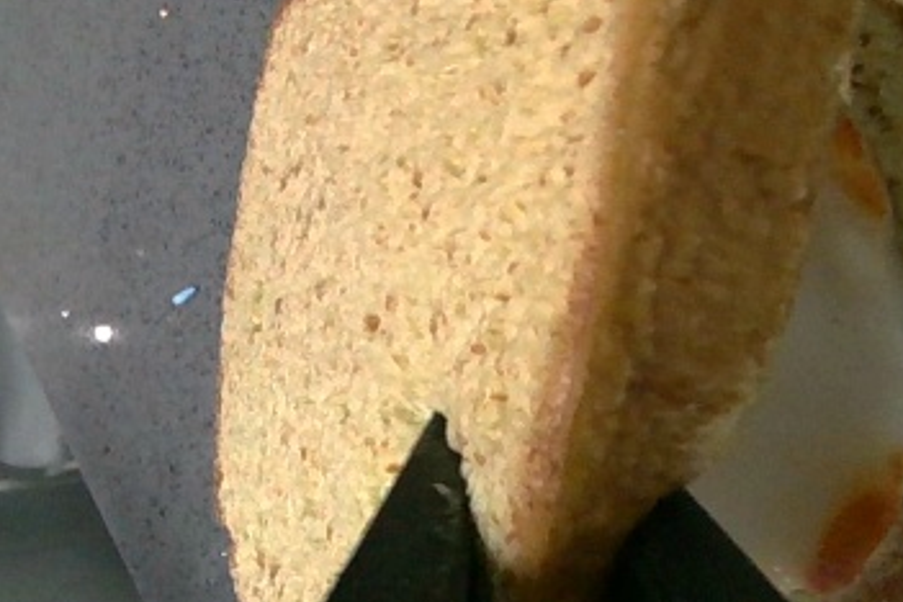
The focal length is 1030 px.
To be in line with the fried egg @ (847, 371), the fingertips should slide 4.2cm right.
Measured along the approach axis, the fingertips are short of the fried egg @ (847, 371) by 1.6cm.
